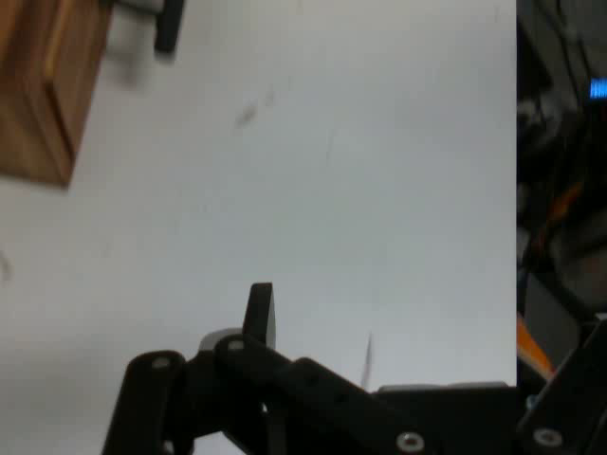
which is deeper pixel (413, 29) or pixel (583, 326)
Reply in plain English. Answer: Pixel (413, 29) lies farther out.
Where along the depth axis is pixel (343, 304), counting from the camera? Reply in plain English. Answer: Depth: 42.7 cm.
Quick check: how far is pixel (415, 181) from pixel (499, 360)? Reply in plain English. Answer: I get 15.6 cm.
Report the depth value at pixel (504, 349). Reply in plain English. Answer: Roughly 44.9 cm from the viewpoint.
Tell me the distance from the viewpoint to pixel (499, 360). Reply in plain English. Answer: Somewhere near 44.5 cm.
